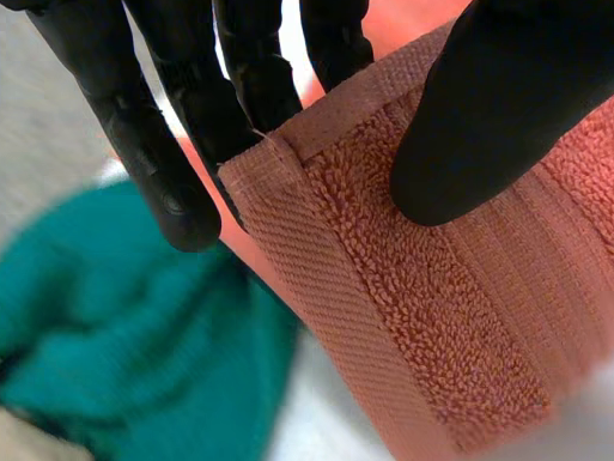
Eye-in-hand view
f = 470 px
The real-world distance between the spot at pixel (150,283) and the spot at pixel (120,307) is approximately 3 cm.
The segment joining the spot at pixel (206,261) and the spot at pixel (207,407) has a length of 7 cm.
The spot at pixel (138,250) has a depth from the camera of 25 cm.
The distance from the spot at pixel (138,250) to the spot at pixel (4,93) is 47 cm.
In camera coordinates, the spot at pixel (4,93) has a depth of 58 cm.
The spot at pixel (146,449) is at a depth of 24 cm.
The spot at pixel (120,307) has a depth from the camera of 26 cm.
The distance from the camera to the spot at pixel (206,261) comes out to 24 cm.
